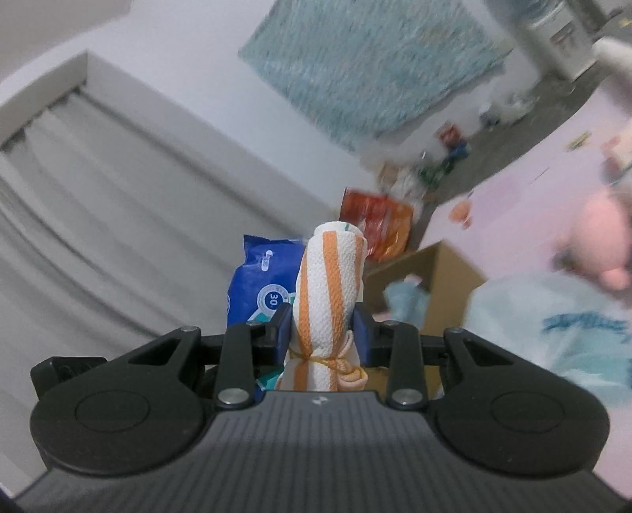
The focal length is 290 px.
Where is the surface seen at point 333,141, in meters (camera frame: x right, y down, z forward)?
(0.088, -0.701, 1.927)

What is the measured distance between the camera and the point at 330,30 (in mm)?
1377

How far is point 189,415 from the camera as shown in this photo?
4.8 cm

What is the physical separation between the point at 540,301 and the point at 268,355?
268 millimetres

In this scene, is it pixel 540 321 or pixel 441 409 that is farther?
pixel 540 321

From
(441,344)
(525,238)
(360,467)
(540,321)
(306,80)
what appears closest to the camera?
(360,467)

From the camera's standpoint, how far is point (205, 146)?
5.192ft

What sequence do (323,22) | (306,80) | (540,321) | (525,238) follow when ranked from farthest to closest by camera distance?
1. (306,80)
2. (323,22)
3. (525,238)
4. (540,321)

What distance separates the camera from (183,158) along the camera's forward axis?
1612mm

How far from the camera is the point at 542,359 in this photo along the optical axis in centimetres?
18.3

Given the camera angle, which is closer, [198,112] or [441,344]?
[441,344]

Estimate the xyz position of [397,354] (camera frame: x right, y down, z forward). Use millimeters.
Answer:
(21, 30, 75)

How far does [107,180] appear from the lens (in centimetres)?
132.8

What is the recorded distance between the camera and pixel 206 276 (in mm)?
1454

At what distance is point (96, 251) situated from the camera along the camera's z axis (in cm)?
117.8

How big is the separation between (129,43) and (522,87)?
2.529m

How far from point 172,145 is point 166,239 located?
62.5 centimetres

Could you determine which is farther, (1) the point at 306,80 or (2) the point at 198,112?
(1) the point at 306,80

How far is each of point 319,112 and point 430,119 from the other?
71.2cm

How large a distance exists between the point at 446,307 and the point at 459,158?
152.9cm

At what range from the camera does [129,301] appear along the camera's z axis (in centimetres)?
120.2

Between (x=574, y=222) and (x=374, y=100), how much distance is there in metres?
1.581

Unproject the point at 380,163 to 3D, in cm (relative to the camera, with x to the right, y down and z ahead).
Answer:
(40.4, -55.0, 193.1)
